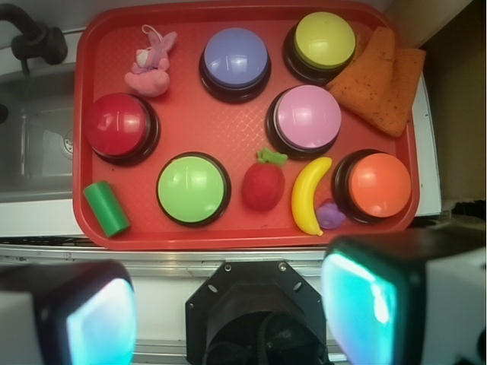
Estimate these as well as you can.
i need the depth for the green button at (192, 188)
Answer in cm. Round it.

27 centimetres

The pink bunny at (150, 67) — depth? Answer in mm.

286 millimetres

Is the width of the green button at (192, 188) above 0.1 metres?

No

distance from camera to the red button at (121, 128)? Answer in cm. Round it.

28 centimetres

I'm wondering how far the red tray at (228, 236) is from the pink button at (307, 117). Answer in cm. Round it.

16 centimetres

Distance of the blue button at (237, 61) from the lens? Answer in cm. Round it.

28 centimetres

